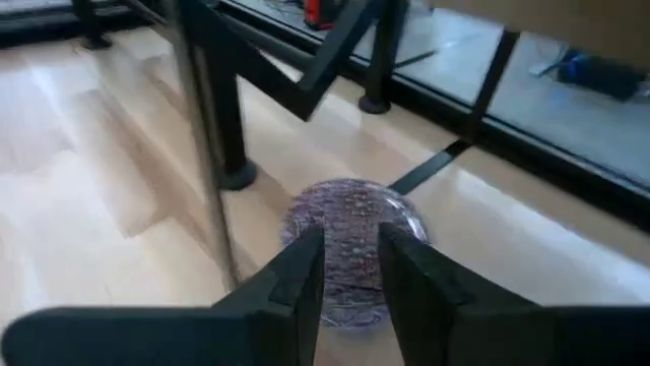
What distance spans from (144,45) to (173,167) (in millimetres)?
228

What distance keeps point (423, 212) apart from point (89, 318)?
17.7 cm

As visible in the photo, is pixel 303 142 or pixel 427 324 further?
pixel 303 142

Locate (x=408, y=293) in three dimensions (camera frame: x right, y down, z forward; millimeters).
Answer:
(20, 26, 77)

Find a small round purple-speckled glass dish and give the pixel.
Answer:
(350, 236)

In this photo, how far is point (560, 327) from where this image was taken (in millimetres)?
35

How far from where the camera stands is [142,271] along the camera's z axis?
0.156 meters

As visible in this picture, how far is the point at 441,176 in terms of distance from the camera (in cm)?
21.6

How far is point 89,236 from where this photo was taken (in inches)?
6.67

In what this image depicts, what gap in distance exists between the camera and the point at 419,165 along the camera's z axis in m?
0.222

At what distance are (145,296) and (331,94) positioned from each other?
0.703ft

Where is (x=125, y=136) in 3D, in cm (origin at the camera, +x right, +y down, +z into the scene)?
(-14.2, -3.3, 23.5)

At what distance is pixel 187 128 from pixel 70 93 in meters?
0.124

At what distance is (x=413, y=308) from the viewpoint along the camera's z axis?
0.245 ft

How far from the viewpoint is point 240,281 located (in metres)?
0.153

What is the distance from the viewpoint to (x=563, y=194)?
207mm

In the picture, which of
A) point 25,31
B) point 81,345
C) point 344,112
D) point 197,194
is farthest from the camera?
point 25,31

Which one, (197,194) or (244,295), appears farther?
(197,194)
